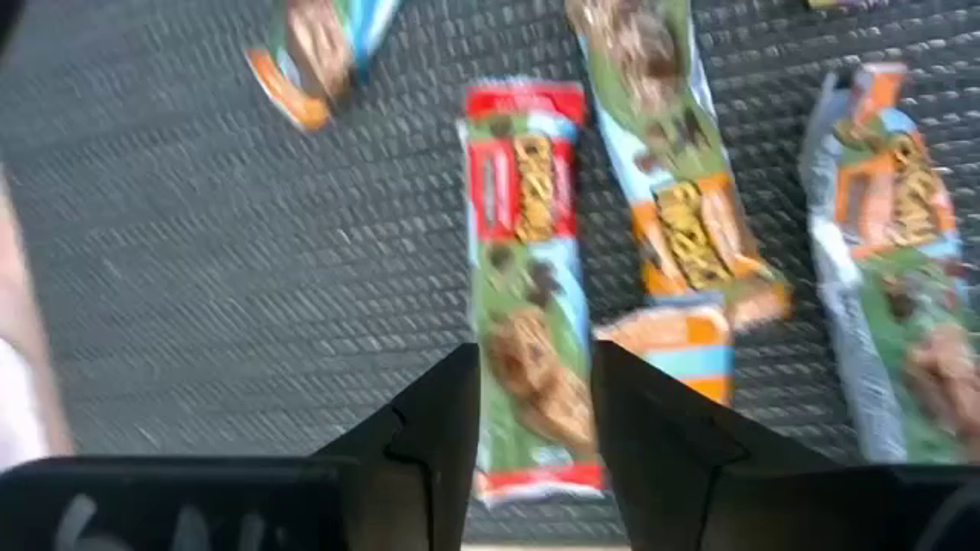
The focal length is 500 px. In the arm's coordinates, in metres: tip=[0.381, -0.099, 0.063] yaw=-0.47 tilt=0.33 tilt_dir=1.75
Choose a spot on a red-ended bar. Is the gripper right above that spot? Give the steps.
Red-ended bar: pixel (530, 276)
Going straight down, the gripper lands at: (559, 325)
Offset right in the image ≈ -0.009 m
Offset up in the image ≈ 0.016 m
Image right, in the arm's axes = (cos(yaw), sin(yaw)) = (cos(-0.47), sin(-0.47)) = (0.892, -0.453)
Image up, in the arm's axes = (-sin(yaw), cos(yaw)) = (0.453, 0.892)
Move = offset right × image right + offset up × image up = -0.009 × (0.892, -0.453) + 0.016 × (0.453, 0.892) = (-0.001, 0.018) m
Target = tip + move = (0.381, -0.099) + (-0.001, 0.018) = (0.380, -0.081) m
Length of the move = √((-0.001)² + 0.018²) = 0.018 m
Lined up (within 0.02 m)? 0.018 < 0.02, so yes
